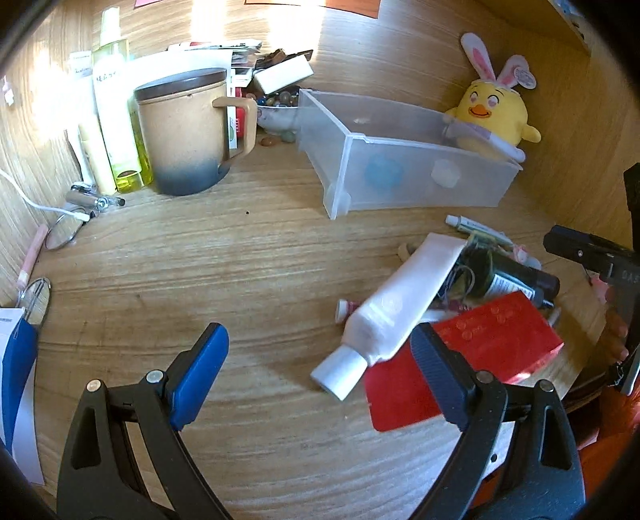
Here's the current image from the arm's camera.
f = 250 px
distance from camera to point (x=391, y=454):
3.8 in.
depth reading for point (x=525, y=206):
12.1 in.
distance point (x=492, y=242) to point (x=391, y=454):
6.9 in.
